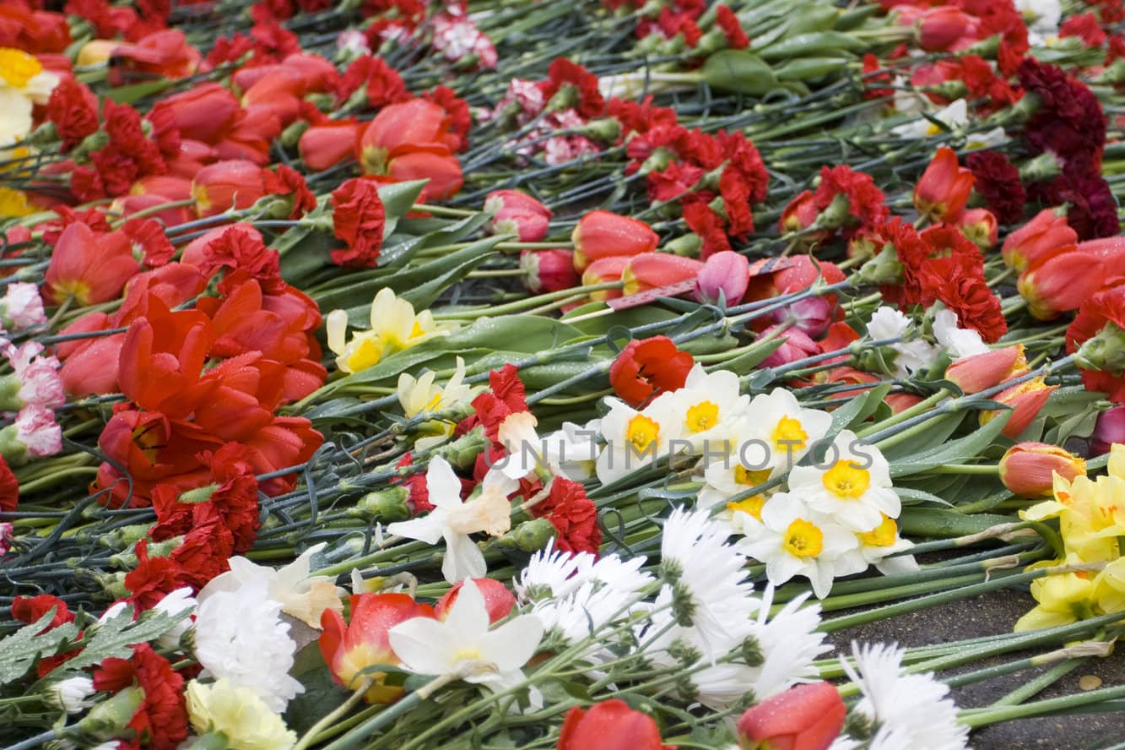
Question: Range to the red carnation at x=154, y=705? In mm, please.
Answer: Approximately 809 mm.

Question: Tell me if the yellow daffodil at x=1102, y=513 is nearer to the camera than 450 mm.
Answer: No.

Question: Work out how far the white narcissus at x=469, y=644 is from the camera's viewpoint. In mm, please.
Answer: Approximately 806 mm.

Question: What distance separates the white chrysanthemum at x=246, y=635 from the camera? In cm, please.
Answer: Approximately 83.5 cm.

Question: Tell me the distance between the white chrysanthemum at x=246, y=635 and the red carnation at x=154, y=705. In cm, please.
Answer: Approximately 5.2 cm.

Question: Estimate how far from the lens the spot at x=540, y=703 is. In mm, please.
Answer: Approximately 832 mm.

